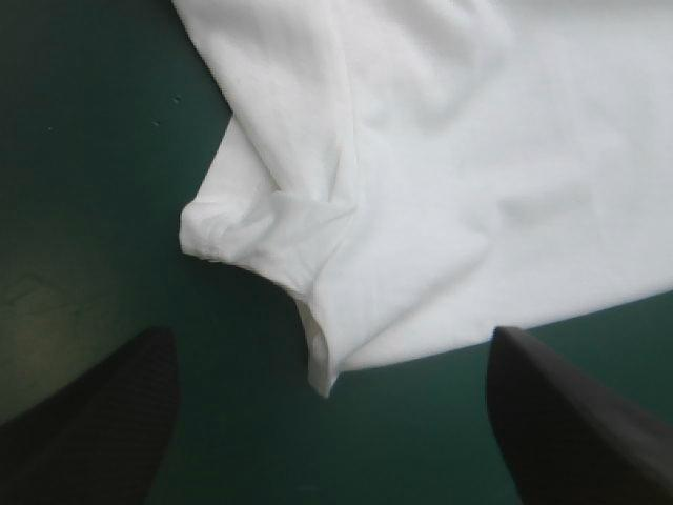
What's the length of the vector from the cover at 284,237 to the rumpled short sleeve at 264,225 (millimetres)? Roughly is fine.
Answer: Somewhere around 12 mm.
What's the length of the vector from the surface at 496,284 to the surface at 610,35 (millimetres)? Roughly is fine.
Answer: Somewhere around 134 mm.
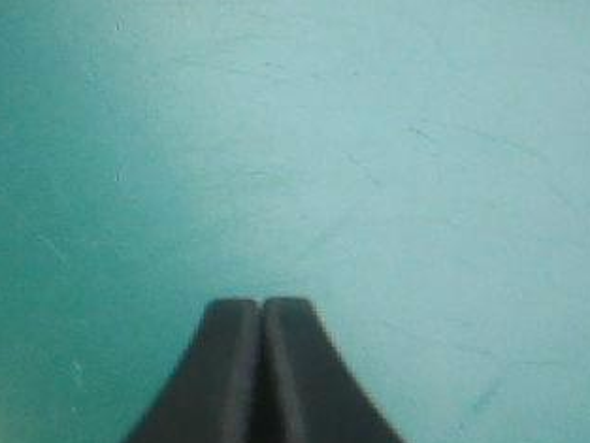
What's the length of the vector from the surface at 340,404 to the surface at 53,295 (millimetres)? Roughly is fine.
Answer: Somewhere around 261 mm.
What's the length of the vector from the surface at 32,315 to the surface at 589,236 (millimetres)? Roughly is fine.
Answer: Somewhere around 201 mm.
